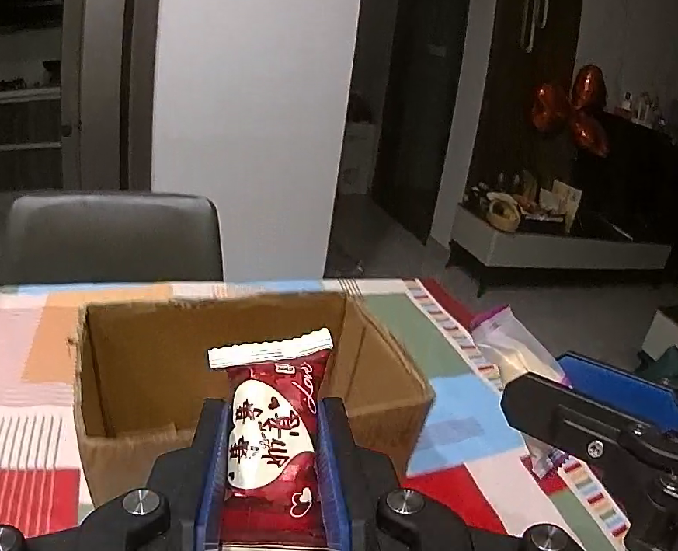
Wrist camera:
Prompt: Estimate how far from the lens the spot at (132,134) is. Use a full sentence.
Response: The camera is separated from the spot at (132,134) by 1.26 m.

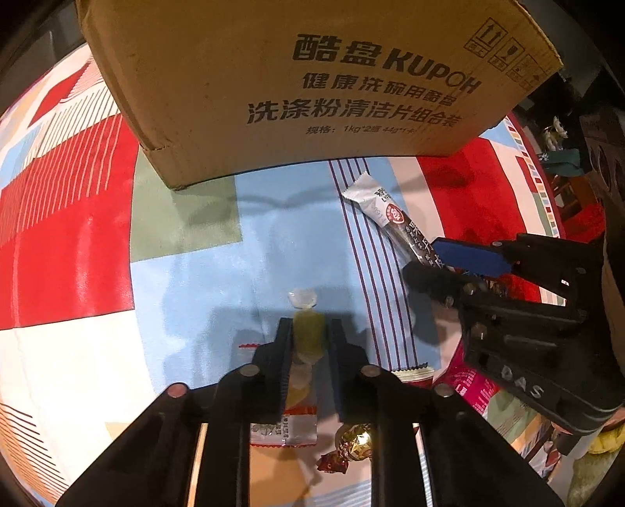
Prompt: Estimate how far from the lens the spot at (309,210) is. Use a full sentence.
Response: The camera is separated from the spot at (309,210) by 0.14 m.

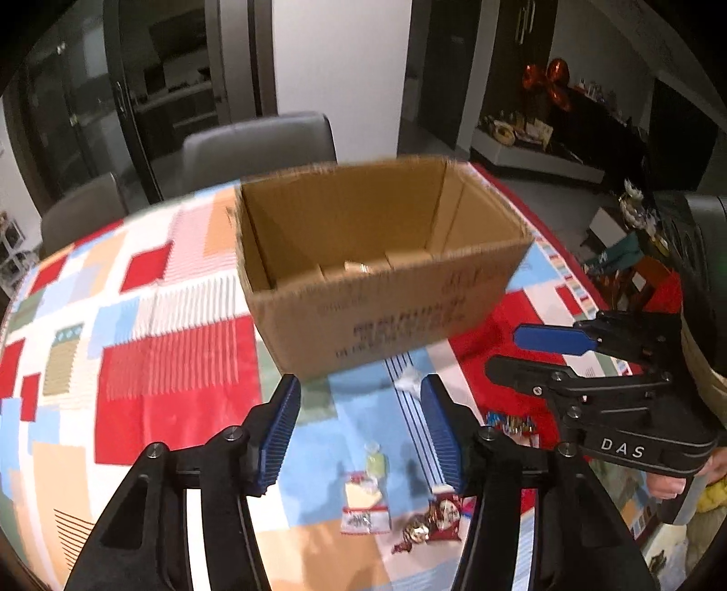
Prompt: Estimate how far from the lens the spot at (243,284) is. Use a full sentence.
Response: The camera is separated from the spot at (243,284) by 0.16 m.

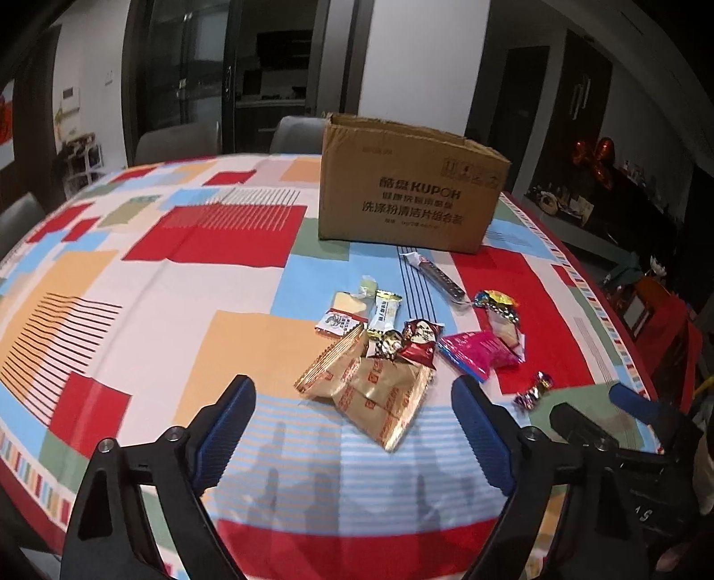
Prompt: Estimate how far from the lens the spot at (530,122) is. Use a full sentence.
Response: The camera is separated from the spot at (530,122) by 1.91 m.

